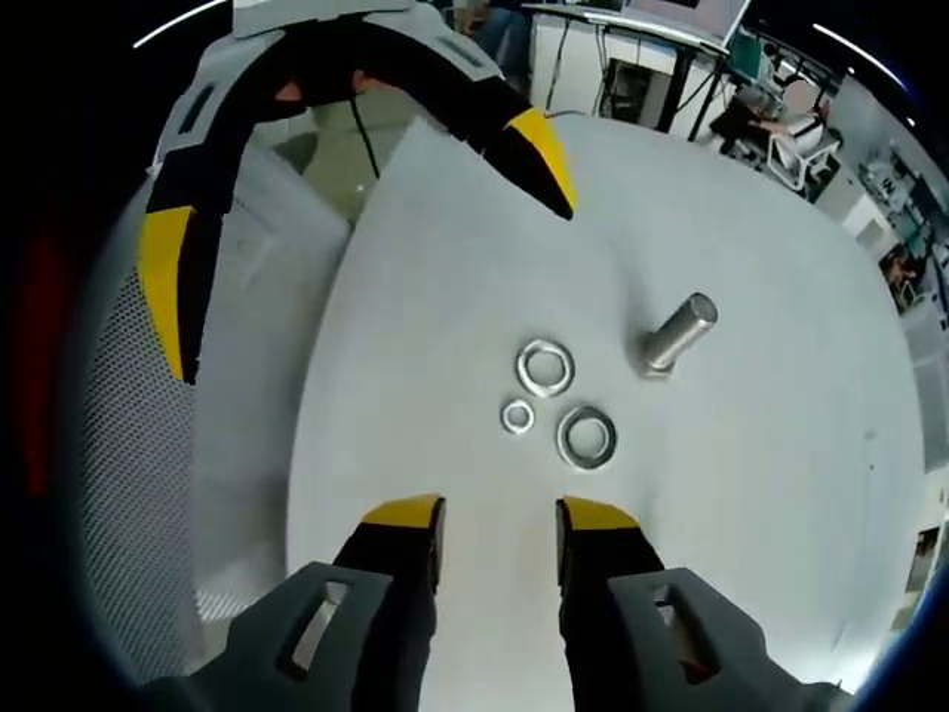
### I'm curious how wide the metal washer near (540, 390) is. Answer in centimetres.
3.5cm

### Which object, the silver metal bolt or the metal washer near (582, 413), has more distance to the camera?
the metal washer

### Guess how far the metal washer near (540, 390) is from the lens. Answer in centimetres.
17.7cm

